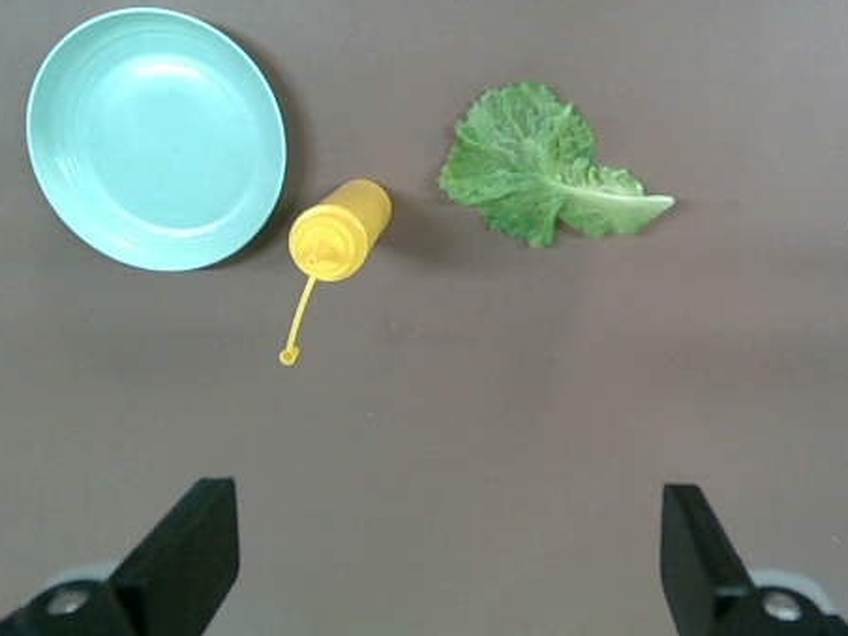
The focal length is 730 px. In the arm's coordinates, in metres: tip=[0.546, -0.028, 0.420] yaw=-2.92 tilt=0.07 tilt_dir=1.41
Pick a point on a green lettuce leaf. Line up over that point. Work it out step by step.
Green lettuce leaf: at (522, 152)
Where the gripper would land: (499, 214)
Error right in the picture ~ 0.018 m
Error up in the picture ~ 0.049 m
Picture right, in the arm's axes = (cos(yaw), sin(yaw)) = (cos(-2.92), sin(-2.92)) = (-0.976, -0.220)
Picture up, in the arm's axes = (-sin(yaw), cos(yaw)) = (0.220, -0.976)
Move = error right * picture right + error up * picture up = 0.018 * (-0.976, -0.220) + 0.049 * (0.220, -0.976) = (-0.007, -0.052) m
Goal = tip + move = (0.546, -0.028) + (-0.007, -0.052) = (0.539, -0.080) m
Length of the move = sqrt((-0.007)**2 + (-0.052)**2) = 0.052 m
Already lined up (within 0.02 m)? 0.052 >= 0.02, so no
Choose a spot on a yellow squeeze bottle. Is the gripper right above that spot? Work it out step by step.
Yellow squeeze bottle: at (334, 233)
Where the gripper would land: (499, 214)
Error right in the picture ~ -0.095 m
Error up in the picture ~ 0.012 m (as if seen from straight overhead; perspective puts the point's pixel below the landing spot)
Picture right, in the arm's axes = (cos(yaw), sin(yaw)) = (cos(-2.92), sin(-2.92)) = (-0.976, -0.220)
Picture up, in the arm's axes = (-sin(yaw), cos(yaw)) = (0.220, -0.976)
Move = error right * picture right + error up * picture up = -0.095 * (-0.976, -0.220) + 0.012 * (0.220, -0.976) = (0.095, 0.009) m
Goal = tip + move = (0.546, -0.028) + (0.095, 0.009) = (0.641, -0.019) m
Length of the move = sqrt(0.095**2 + 0.009**2) = 0.095 m
Lined up (within 0.02 m)? 0.095 >= 0.02, so no
